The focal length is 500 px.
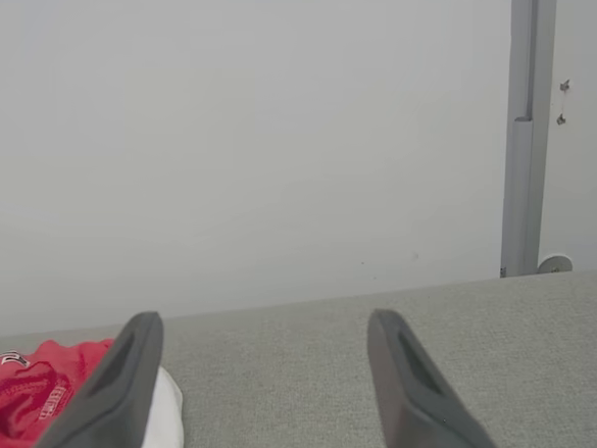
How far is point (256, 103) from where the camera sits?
564 millimetres

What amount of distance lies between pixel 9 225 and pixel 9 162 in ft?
0.262

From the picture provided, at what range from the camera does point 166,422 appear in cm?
30.2

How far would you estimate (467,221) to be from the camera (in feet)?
2.046

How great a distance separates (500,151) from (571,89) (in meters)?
0.124

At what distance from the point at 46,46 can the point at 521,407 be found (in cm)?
55.2

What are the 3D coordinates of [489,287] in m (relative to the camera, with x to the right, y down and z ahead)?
(0.169, 0.057, 0.465)

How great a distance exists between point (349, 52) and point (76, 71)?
11.76 inches

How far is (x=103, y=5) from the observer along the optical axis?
20.43 inches

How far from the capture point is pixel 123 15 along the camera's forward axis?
52.4 centimetres

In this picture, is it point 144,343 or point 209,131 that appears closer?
point 144,343

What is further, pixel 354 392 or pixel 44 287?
pixel 44 287

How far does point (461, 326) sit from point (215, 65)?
1.186 feet

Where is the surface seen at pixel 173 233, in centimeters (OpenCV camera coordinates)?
(-15.3, 1.2, 60.9)

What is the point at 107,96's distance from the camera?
0.550m

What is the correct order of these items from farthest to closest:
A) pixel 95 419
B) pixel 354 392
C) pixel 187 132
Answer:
pixel 187 132 > pixel 354 392 > pixel 95 419

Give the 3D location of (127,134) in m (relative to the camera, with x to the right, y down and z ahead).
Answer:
(-0.196, -0.102, 0.565)

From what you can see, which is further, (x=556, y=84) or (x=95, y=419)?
(x=556, y=84)

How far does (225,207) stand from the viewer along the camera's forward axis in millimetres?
601

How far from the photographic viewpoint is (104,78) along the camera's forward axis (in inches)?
21.38

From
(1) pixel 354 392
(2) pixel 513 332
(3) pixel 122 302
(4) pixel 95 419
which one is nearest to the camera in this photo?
(4) pixel 95 419

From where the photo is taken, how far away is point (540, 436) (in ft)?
0.968

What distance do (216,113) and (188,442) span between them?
1.197 ft
